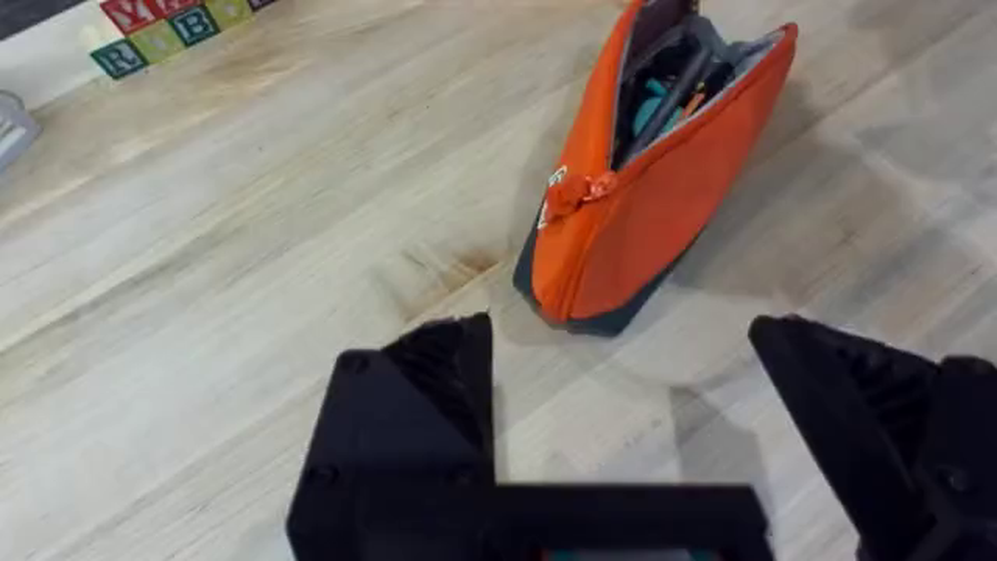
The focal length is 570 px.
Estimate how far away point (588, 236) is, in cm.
29.1
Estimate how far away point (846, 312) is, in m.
0.35
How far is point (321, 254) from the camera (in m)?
0.38
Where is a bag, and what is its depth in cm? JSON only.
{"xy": [655, 172], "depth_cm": 30.0}
